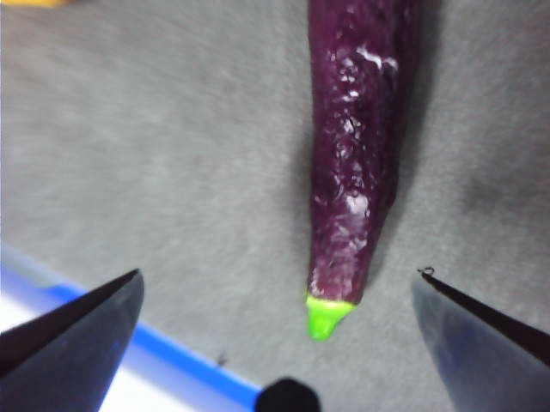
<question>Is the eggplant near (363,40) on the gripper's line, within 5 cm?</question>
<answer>no</answer>
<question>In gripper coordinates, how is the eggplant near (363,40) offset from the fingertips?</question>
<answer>right by 2.9 cm; up by 7.7 cm; forward by 3.2 cm</answer>
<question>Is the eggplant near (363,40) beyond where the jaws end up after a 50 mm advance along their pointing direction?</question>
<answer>no</answer>
